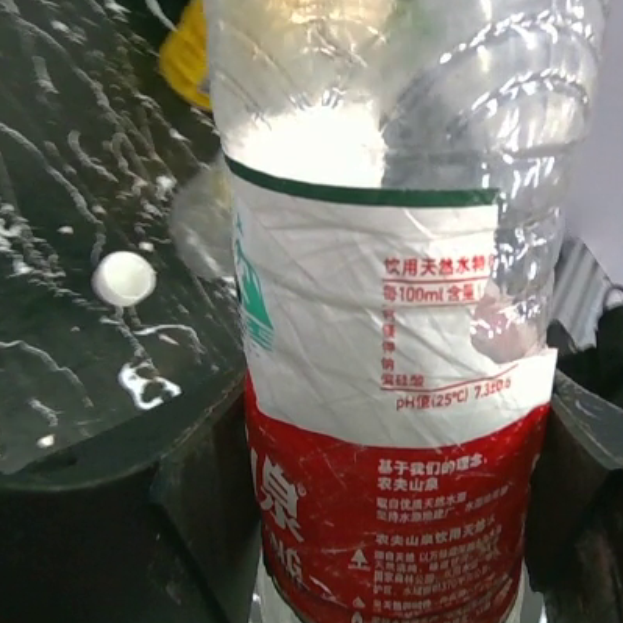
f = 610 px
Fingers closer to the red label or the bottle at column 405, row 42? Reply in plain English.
It's the red label.

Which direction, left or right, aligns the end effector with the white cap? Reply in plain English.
Left, no doubt.

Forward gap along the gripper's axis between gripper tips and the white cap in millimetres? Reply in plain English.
149 mm forward.

